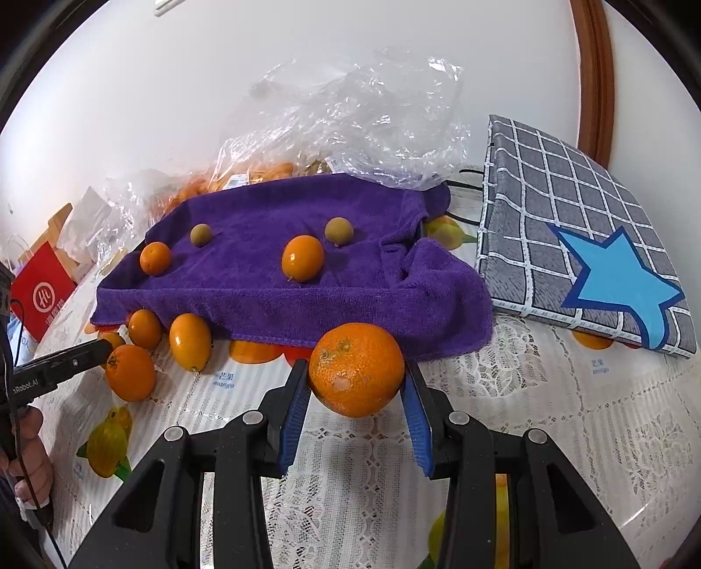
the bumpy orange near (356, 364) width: 1.5 inches.
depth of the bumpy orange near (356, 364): 3.9 inches.
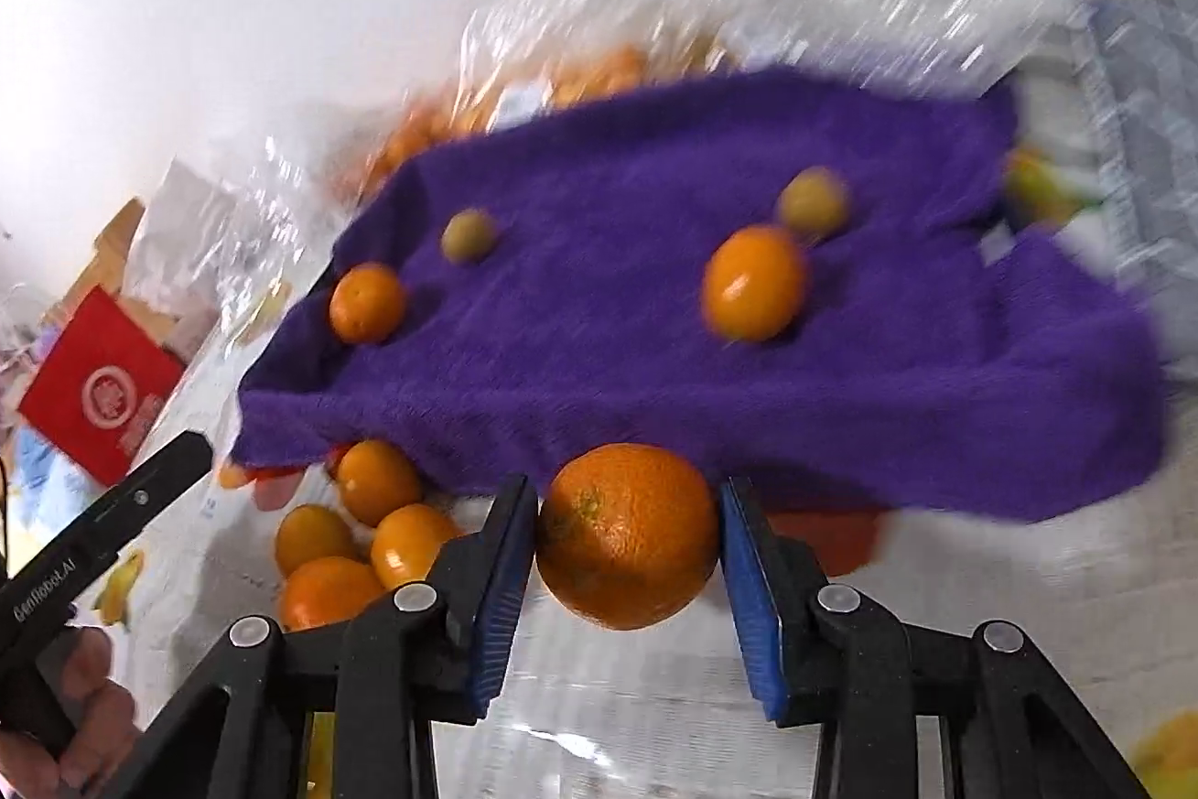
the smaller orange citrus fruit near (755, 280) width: 1.3 inches.
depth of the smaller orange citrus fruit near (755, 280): 6.7 inches.
